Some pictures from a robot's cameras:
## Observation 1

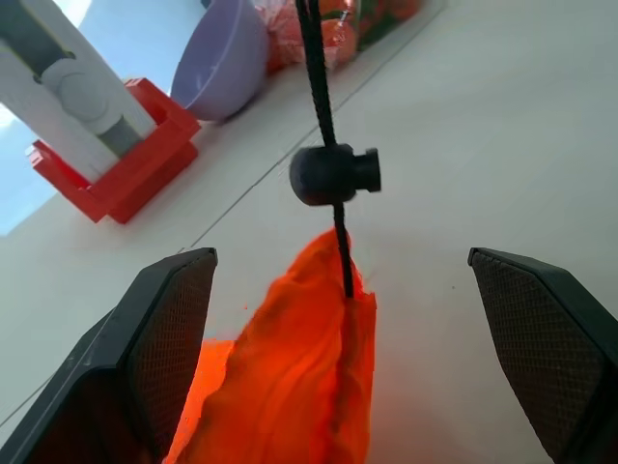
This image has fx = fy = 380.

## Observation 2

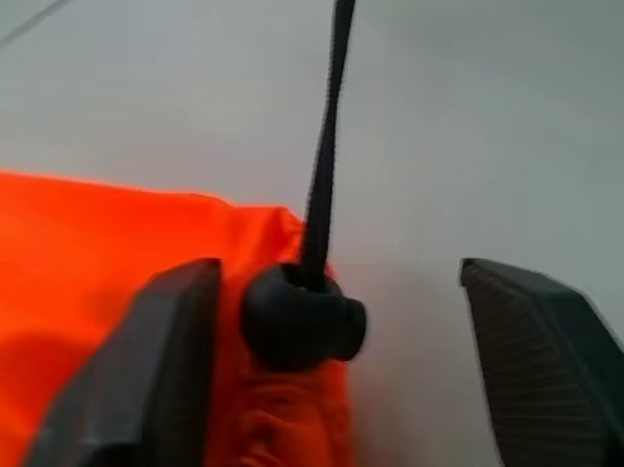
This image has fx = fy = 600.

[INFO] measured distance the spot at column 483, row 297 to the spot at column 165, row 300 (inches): 1.9
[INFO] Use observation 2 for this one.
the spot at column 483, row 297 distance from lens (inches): 3.7
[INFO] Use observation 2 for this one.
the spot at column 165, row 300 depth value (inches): 3.2
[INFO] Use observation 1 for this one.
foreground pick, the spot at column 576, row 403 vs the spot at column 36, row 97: spot at column 576, row 403
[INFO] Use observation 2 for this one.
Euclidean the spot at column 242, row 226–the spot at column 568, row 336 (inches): 2.6
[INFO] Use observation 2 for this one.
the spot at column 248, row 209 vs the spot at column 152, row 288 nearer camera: spot at column 152, row 288
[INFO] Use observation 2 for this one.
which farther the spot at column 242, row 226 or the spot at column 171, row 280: spot at column 242, row 226
